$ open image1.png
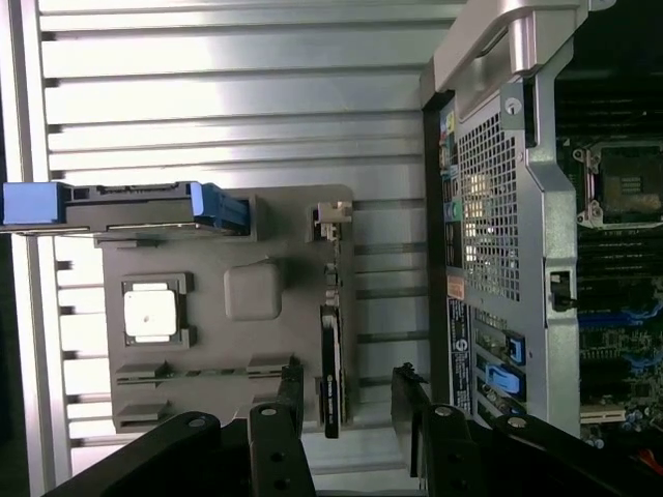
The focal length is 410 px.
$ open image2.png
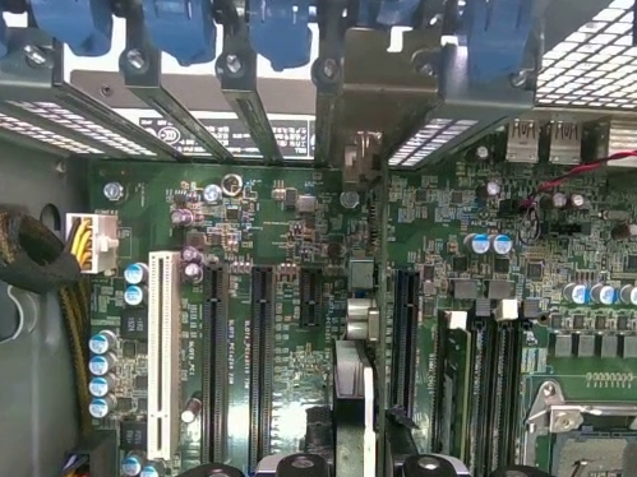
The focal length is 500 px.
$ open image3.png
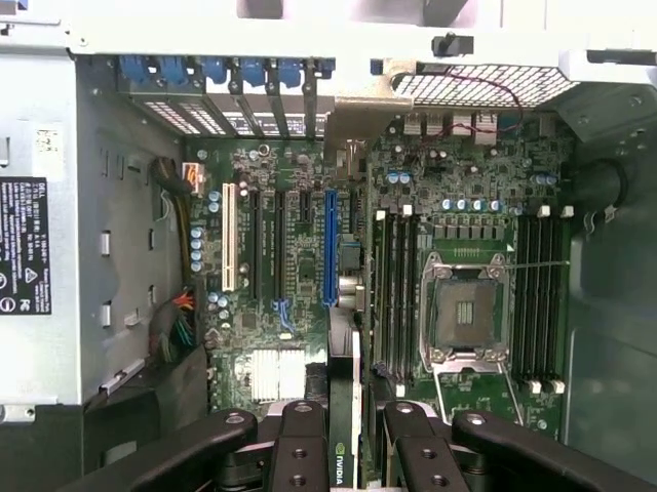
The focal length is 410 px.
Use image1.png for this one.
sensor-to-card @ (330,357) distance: 285 mm
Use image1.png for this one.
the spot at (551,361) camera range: 200 mm
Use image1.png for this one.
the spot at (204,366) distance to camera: 356 mm
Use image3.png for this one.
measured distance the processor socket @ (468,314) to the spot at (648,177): 159 mm
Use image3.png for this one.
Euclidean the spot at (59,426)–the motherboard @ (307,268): 196 mm
